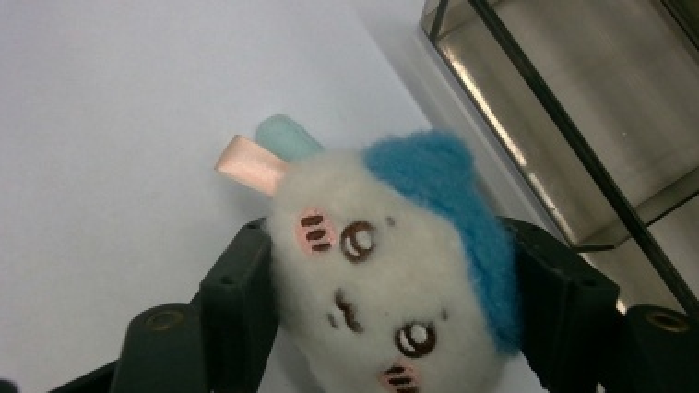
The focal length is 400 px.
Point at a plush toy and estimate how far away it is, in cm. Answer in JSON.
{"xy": [395, 286], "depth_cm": 6.4}
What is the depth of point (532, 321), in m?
0.073
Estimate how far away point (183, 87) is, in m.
0.117
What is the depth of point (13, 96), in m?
0.115
